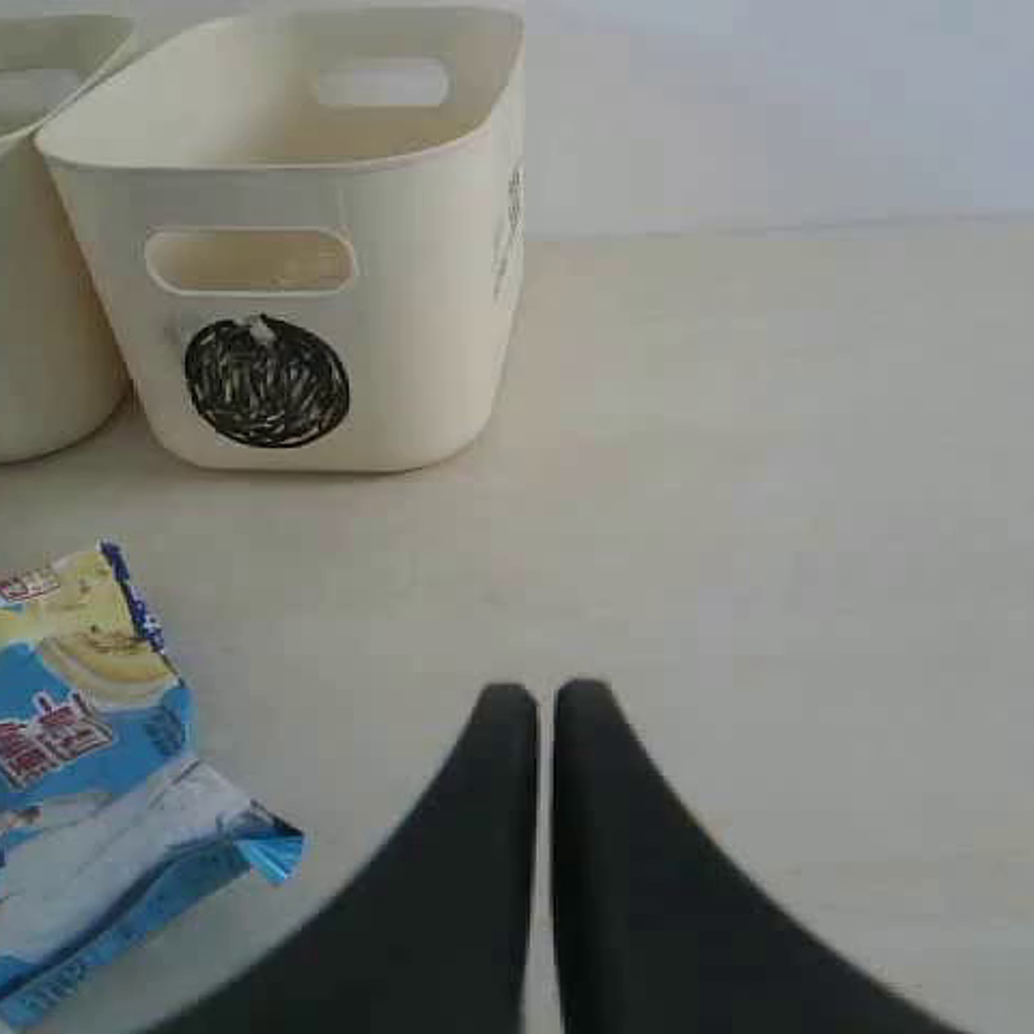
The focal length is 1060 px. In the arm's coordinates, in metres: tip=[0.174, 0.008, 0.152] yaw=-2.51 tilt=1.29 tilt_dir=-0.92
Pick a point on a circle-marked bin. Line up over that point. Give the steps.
Circle-marked bin: pixel (289, 184)
Going straight down, the gripper lands: below the image
Gap right in the image ≈ -0.096 m
Gap up in the image ≈ 0.285 m
Image right, in the arm's axes = (cos(yaw), sin(yaw)) = (cos(-2.51), sin(-2.51)) = (-0.807, -0.590)
Image up, in the arm's axes = (-sin(yaw), cos(yaw)) = (0.590, -0.807)
Move = gap right × image right + gap up × image up = -0.096 × (-0.807, -0.590) + 0.285 × (0.590, -0.807) = (0.246, -0.173) m
Goal = tip + move = (0.174, 0.008) + (0.246, -0.173) = (0.420, -0.165) m
Length of the move = √(0.246² + (-0.173)²) = 0.301 m
Lined up to begin with (within 0.02 m)? 0.301 ≥ 0.02, so no
